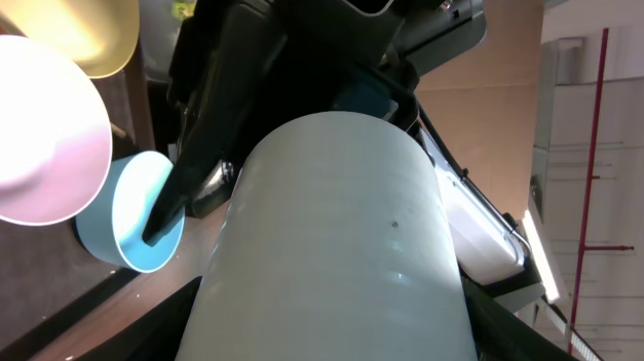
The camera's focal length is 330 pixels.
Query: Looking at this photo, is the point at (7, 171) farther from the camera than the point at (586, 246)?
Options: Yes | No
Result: No
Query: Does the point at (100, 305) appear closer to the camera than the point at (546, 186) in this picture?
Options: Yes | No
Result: Yes
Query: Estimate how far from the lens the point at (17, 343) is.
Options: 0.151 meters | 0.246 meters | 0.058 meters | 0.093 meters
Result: 0.246 meters
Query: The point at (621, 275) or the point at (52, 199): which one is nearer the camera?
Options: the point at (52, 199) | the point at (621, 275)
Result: the point at (52, 199)
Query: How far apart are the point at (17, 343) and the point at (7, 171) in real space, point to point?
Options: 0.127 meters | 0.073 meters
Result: 0.127 meters
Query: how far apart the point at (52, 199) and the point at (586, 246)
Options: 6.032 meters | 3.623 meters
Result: 3.623 meters
